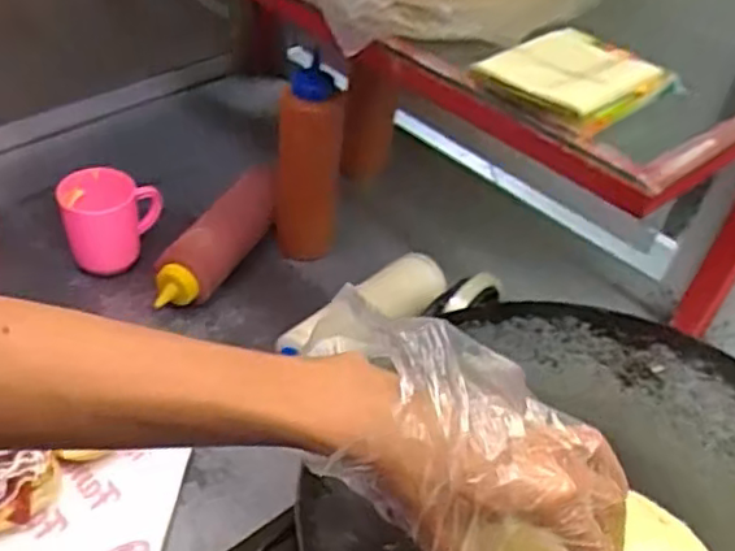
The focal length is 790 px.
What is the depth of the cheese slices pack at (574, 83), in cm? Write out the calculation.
Edge pixels: (471, 69), (675, 83)
Physical size ≈ 13.6 cm
Size in pixels = √((675 - 471)² + (83 - 69)²) = 204 px
Distance = focal length · physical size / size in pixels = 790 · 13.6 / 204 = 52.7 cm
